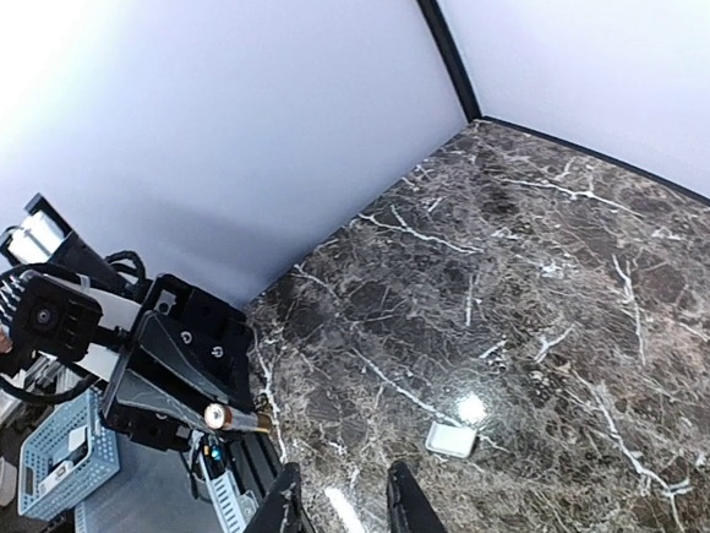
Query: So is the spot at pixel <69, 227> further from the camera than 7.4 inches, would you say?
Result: yep
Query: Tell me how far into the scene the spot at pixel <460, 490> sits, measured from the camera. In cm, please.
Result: 41 centimeters or so.
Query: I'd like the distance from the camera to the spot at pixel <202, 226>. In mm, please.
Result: 742 millimeters from the camera.
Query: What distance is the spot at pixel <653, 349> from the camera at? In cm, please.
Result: 40 centimeters from the camera.
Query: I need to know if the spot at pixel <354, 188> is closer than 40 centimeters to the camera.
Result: nope
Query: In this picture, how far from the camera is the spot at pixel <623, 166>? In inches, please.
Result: Maybe 23 inches.
